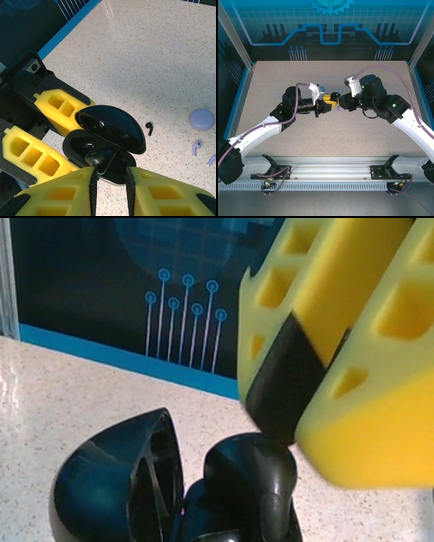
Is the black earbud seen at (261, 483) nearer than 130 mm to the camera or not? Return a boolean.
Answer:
True
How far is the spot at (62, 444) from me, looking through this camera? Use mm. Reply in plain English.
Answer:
From where the picture was taken, the spot at (62, 444) is about 568 mm away.
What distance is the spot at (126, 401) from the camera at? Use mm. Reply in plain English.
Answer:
The distance from the camera to the spot at (126, 401) is 661 mm.
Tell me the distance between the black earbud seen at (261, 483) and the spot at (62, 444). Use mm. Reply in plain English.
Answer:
A string stretched from the black earbud seen at (261, 483) to the spot at (62, 444) would measure 527 mm.
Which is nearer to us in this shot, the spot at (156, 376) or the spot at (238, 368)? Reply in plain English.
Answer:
Of the spot at (156, 376) and the spot at (238, 368), the one in front from the camera's view is the spot at (238, 368).
